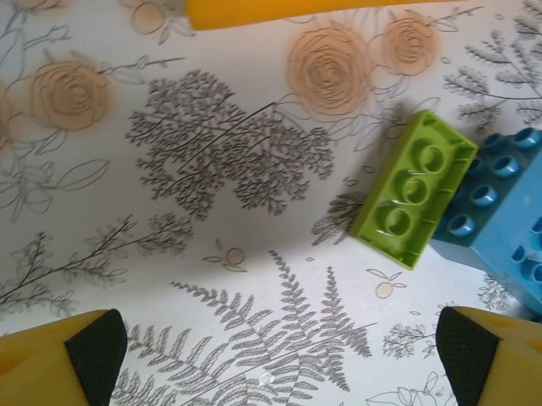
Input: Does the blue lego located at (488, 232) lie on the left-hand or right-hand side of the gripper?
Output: Pretty sure it's right.
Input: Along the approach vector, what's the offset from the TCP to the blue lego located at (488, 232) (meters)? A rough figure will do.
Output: The blue lego located at (488, 232): 0.04 meters.
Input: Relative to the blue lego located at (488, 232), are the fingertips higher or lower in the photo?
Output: The fingertips are lower in the photo.
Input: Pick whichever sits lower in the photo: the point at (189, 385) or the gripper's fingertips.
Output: The point at (189, 385) is lower in the photo.
